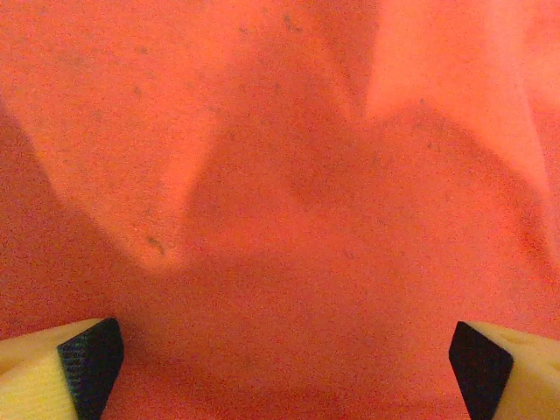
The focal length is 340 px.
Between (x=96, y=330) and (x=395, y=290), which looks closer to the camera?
(x=96, y=330)

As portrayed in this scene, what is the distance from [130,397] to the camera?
0.09 meters

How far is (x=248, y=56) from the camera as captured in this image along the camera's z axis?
120mm

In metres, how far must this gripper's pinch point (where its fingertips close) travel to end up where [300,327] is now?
0.03

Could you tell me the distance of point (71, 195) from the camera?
0.313 feet

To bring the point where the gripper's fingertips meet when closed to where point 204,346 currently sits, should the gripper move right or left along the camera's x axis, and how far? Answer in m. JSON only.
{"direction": "left", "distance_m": 0.024}

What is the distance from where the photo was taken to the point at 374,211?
130 mm

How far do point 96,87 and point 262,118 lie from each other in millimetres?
52

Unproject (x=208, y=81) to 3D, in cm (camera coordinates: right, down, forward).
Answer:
(-2.4, -4.3, 11.5)

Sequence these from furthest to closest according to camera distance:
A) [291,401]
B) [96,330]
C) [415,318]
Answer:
[415,318] → [291,401] → [96,330]

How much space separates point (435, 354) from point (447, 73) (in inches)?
4.41

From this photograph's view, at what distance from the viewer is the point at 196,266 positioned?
0.11m

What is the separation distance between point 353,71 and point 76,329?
0.12 metres

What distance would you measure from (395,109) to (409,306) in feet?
0.25

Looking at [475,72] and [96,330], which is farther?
[475,72]

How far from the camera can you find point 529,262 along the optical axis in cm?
14.6

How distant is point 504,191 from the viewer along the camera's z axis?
0.471 feet

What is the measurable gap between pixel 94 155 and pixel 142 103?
0.84 inches

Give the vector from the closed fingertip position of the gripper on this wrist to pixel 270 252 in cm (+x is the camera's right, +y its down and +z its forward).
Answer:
(-0.4, -1.5, 2.1)

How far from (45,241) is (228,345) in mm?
60

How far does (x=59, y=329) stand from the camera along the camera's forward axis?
84mm

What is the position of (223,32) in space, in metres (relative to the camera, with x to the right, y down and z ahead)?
(-0.020, -0.061, 0.118)

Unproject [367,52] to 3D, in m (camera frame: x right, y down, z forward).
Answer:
(0.033, -0.059, 0.128)

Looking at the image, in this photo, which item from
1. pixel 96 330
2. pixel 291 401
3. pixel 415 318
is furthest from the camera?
pixel 415 318

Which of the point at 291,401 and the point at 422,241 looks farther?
the point at 422,241

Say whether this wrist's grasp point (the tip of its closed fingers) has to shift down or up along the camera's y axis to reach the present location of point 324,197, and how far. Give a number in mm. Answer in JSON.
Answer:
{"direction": "up", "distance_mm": 34}

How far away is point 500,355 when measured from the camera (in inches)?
3.05
